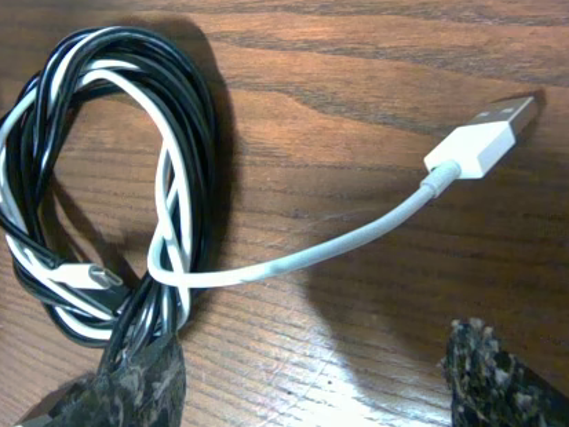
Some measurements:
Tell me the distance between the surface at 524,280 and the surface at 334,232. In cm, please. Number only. 4.9
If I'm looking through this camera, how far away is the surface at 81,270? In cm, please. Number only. 14.6
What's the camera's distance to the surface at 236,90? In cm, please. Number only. 14.5
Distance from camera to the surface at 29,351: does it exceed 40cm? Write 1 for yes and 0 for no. 0
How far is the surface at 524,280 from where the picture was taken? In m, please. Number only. 0.100
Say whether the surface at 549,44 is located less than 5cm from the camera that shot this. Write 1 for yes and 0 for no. 0
